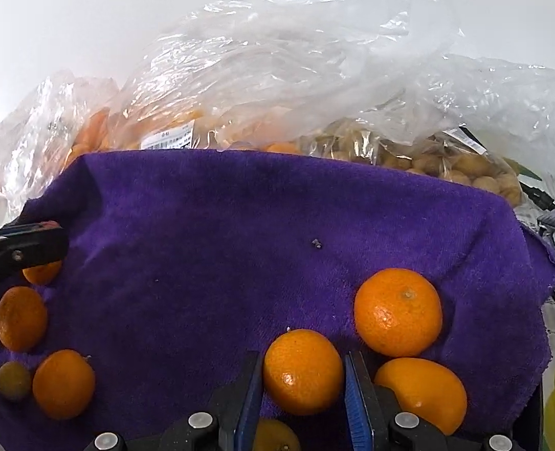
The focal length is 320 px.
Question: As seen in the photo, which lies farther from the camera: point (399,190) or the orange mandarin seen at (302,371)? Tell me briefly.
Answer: I'd go with point (399,190).

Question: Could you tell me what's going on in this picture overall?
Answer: Several orange citrus fruits and a few smaller greenish-brown ones sit on or around a purple cloth, with dark gripper parts reaching in from the edges. Behind the cloth are clear plastic bags, one of them holding many small brownish round items. The background is a plain pale surface.

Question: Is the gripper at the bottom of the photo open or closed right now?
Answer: It is partly open, with its two fingers on either side of an orange fruit.

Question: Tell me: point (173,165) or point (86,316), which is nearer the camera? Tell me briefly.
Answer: Point (86,316) is closer.

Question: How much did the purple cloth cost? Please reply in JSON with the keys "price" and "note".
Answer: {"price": null, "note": "The photo doesn't show what the purple cloth cost, so I can't tell."}

